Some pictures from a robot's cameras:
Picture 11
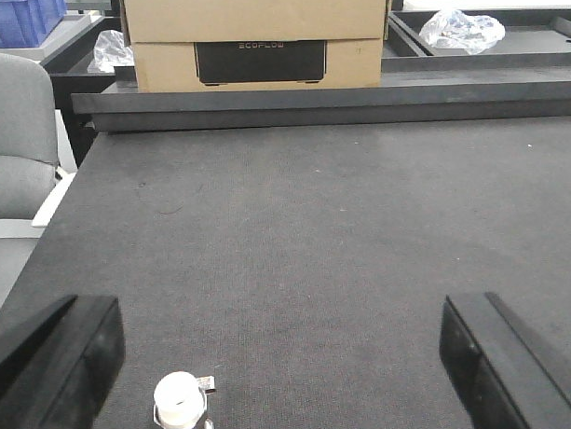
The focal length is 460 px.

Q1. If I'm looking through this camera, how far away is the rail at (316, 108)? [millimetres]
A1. 884

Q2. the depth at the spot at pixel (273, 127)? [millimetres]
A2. 898

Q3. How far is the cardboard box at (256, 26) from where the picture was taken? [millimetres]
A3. 806

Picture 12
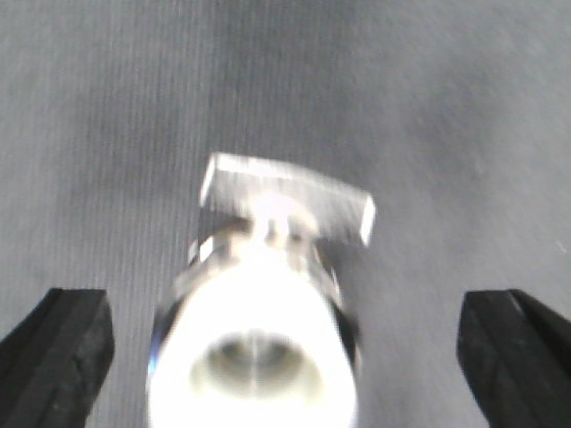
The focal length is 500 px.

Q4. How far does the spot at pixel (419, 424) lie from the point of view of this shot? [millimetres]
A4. 216

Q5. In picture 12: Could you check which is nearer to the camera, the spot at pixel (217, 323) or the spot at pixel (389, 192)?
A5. spot at pixel (217, 323)

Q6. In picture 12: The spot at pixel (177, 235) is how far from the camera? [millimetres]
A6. 205

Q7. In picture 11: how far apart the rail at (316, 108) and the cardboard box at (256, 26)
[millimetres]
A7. 188

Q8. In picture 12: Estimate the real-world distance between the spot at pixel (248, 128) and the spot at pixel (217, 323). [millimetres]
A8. 85

